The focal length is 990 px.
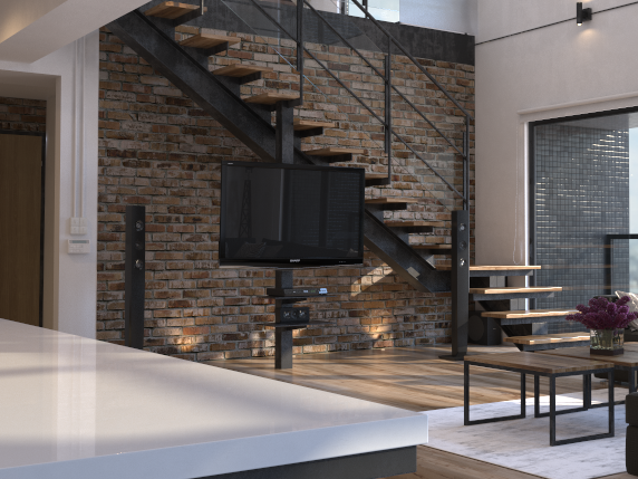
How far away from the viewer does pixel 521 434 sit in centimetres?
471

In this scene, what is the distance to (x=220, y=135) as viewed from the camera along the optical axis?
8.06 m

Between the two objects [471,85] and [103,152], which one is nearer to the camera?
[103,152]

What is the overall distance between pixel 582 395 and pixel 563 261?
277 centimetres

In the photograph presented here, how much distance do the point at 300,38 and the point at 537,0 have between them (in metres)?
2.62

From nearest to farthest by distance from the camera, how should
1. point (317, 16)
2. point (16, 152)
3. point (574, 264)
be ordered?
point (317, 16)
point (574, 264)
point (16, 152)

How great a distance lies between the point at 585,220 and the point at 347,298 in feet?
7.10

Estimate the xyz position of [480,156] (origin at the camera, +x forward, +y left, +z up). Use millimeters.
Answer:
(9380, -1544, 792)

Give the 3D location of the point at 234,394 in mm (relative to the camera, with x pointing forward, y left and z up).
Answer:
(1388, 115, -214)

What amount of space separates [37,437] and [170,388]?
1.22 ft

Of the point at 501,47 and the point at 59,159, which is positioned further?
the point at 501,47

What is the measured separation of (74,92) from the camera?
746cm

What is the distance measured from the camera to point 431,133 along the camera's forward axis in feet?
26.1

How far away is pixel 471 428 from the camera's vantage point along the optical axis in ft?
16.1

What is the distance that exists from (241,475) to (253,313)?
7150mm

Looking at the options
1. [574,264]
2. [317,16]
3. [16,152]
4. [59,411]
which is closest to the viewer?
[59,411]

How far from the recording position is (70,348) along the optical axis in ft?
6.68

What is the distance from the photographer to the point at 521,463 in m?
4.08

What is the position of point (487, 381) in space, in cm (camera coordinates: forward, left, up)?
(664, -114, -96)

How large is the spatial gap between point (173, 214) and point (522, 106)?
3.31 meters

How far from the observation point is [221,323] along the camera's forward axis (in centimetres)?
806

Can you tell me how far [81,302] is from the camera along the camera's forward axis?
7487 millimetres

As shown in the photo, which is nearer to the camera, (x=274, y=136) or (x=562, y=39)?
(x=274, y=136)
